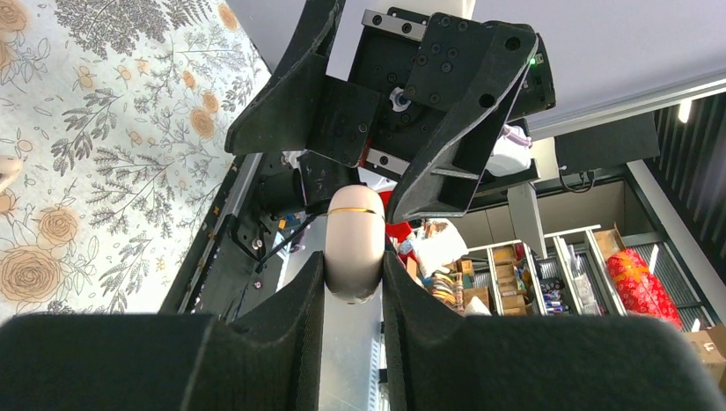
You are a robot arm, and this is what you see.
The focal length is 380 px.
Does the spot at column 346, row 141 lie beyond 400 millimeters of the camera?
no
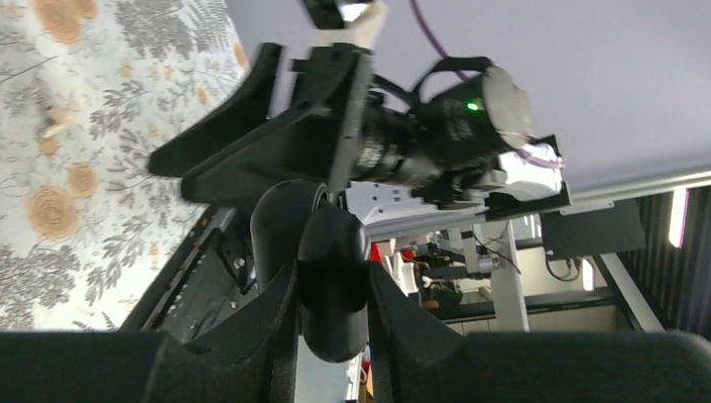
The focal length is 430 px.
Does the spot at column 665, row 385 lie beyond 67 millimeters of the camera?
no
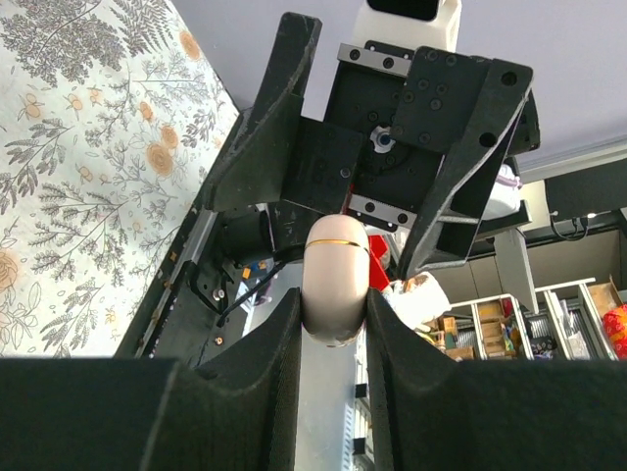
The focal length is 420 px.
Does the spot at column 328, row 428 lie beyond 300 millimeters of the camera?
yes
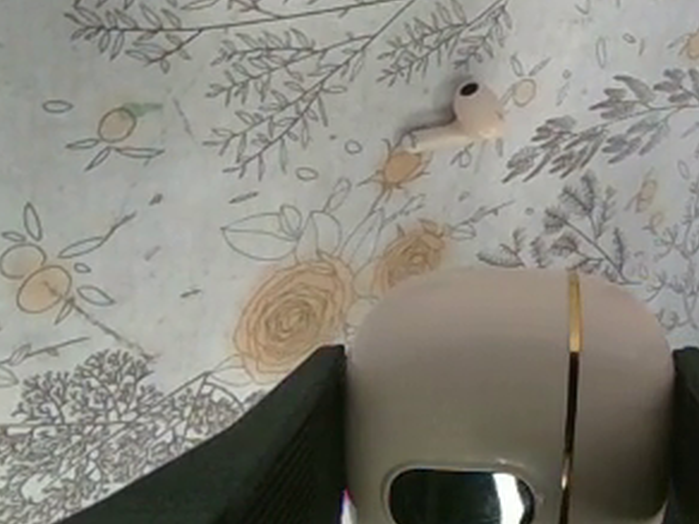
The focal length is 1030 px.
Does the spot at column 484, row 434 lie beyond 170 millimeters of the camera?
no
